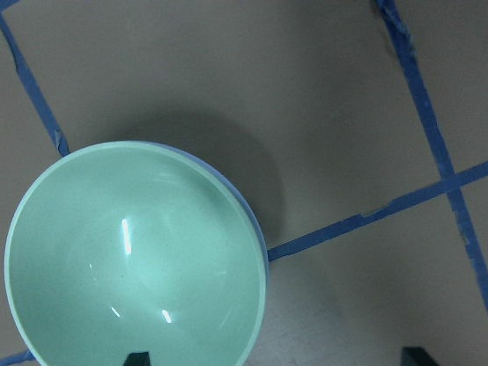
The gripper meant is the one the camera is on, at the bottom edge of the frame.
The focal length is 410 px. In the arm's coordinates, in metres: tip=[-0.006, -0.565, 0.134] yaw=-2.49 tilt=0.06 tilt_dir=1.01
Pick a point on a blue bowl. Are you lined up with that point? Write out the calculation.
Blue bowl: pixel (258, 237)
Spot straight below the gripper: (270, 265)
Gap right in the picture ≈ -0.007 m
Gap up in the picture ≈ 0.034 m
Picture right, in the arm's axes = (cos(yaw), sin(yaw)) = (cos(-2.49), sin(-2.49)) = (-0.795, -0.606)
Picture up, in the arm's axes = (-sin(yaw), cos(yaw)) = (0.606, -0.795)
Move = gap right × picture right + gap up × picture up = -0.007 × (-0.795, -0.606) + 0.034 × (0.606, -0.795) = (0.026, -0.023) m
Target = tip + move = (-0.006, -0.565) + (0.026, -0.023) = (0.020, -0.588) m
Distance to move = √(0.026² + (-0.023)²) = 0.035 m
Lined up (within 0.02 m)? 0.035 ≥ 0.02, so no
